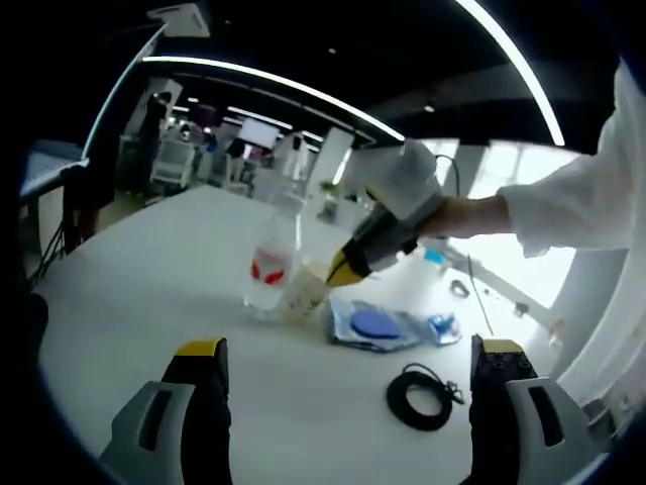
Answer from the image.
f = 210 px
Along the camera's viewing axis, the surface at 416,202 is 0.21 m out.
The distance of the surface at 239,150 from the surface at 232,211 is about 2.51 m.
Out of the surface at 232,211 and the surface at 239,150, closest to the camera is the surface at 232,211.
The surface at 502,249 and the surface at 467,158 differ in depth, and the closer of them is the surface at 502,249.
